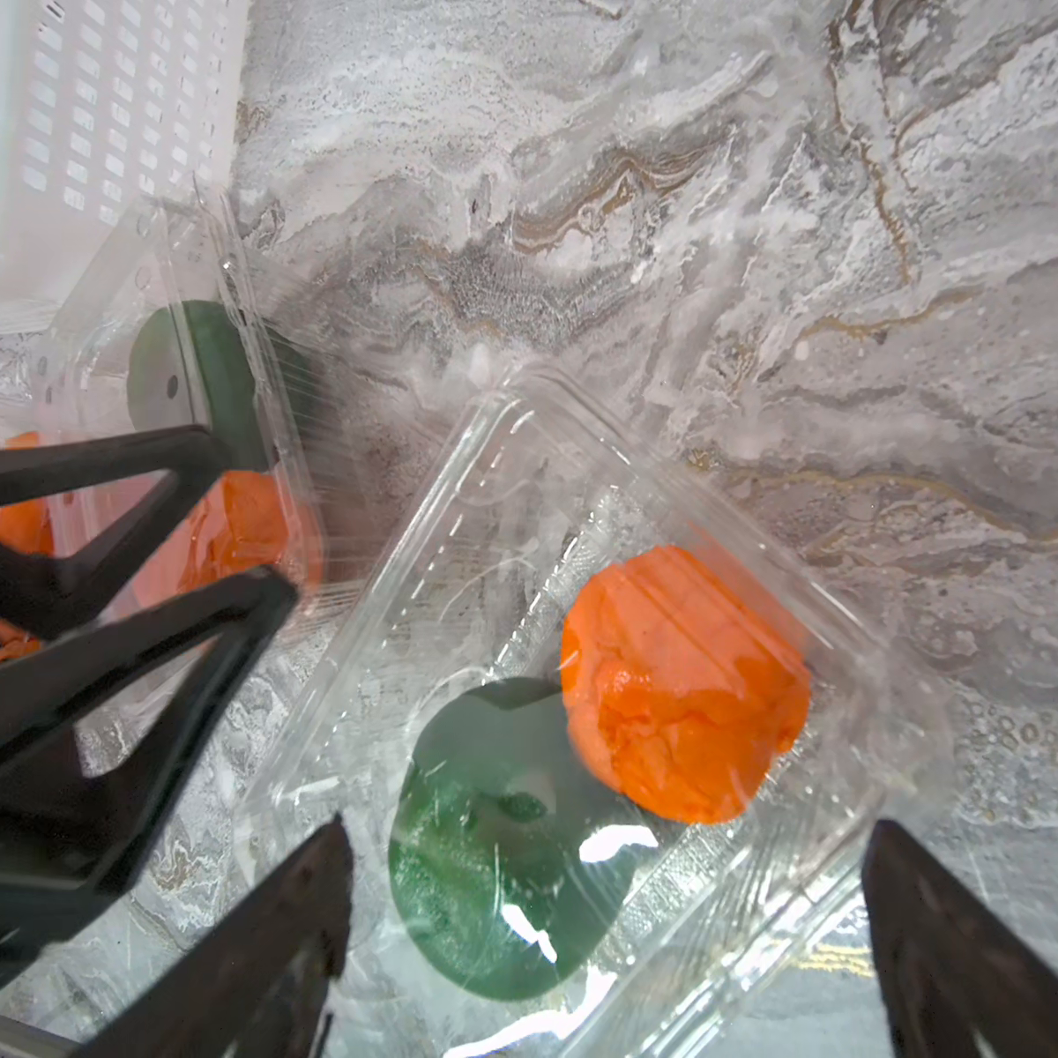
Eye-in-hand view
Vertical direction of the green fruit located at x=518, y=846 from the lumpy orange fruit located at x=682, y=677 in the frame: down
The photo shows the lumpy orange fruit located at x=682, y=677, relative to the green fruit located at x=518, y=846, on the right.
